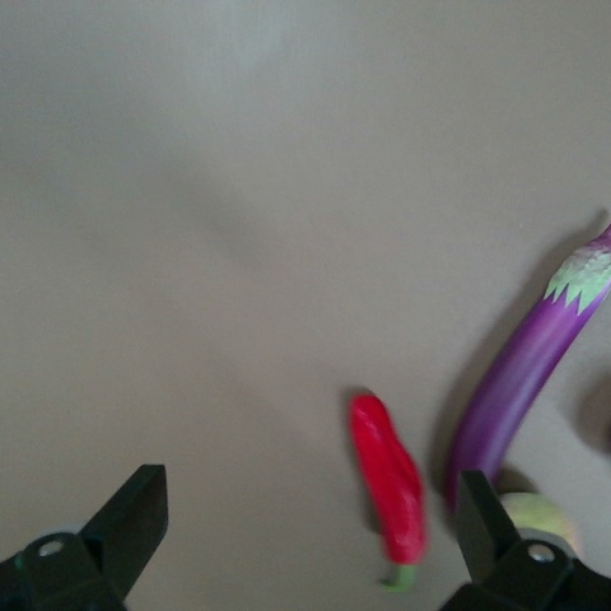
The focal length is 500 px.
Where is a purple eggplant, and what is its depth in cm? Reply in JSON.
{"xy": [519, 372], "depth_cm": 35.4}
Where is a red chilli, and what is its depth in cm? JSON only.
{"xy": [388, 470], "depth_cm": 36.9}
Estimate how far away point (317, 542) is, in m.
0.408
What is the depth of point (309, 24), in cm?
33.8
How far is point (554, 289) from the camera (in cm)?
34.7
